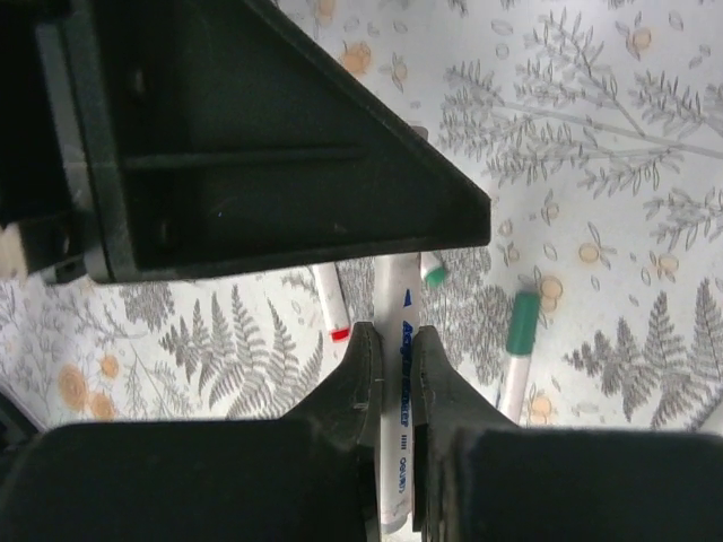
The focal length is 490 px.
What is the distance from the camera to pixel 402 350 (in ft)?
0.403

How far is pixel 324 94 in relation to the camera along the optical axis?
0.106m

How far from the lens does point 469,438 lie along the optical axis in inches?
1.36

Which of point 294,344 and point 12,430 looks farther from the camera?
point 12,430

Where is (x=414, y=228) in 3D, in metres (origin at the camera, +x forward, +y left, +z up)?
(0.114, -0.013, 0.010)

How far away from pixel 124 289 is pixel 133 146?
0.325 meters

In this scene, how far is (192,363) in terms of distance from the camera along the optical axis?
0.358 m

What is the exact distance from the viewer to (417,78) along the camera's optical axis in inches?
10.16

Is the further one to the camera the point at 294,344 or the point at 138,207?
the point at 294,344

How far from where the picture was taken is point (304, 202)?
0.360ft

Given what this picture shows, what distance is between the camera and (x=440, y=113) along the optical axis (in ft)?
0.831

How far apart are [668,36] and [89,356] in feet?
1.472

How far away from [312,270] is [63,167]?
20.7cm

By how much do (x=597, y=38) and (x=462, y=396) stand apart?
0.200 metres

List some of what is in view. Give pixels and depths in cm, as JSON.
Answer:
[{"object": "white pen barrel", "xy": [399, 322], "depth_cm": 13.5}]

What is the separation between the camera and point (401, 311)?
0.440ft

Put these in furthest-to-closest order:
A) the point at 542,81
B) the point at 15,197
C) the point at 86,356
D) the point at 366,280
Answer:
the point at 86,356 > the point at 366,280 > the point at 542,81 > the point at 15,197

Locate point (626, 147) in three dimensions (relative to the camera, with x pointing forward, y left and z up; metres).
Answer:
(0.211, -0.120, 0.056)
